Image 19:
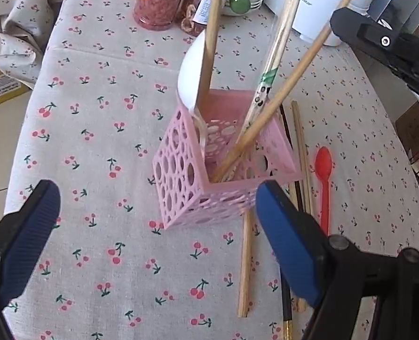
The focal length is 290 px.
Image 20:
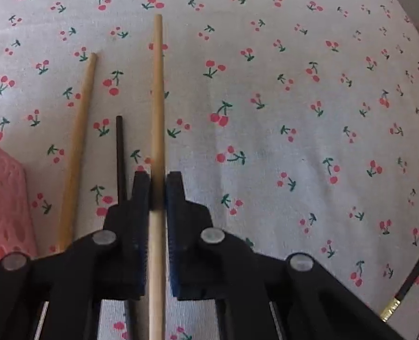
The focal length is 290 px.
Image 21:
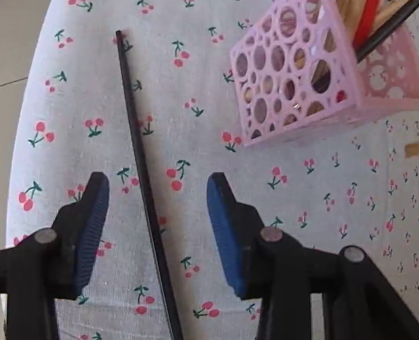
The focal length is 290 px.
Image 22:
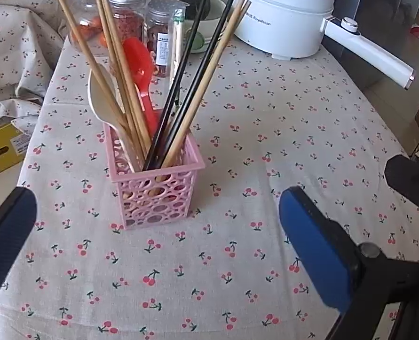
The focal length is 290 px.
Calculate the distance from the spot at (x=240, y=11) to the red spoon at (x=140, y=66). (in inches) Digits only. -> 3.9
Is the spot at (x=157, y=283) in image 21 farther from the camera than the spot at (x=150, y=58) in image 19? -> no
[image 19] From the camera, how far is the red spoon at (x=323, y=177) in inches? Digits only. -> 13.4
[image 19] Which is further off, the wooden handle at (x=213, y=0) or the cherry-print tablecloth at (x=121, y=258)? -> cherry-print tablecloth
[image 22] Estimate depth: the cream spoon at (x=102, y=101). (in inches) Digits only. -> 9.0
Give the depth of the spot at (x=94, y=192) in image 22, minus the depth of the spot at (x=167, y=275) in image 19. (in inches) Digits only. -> 3.3
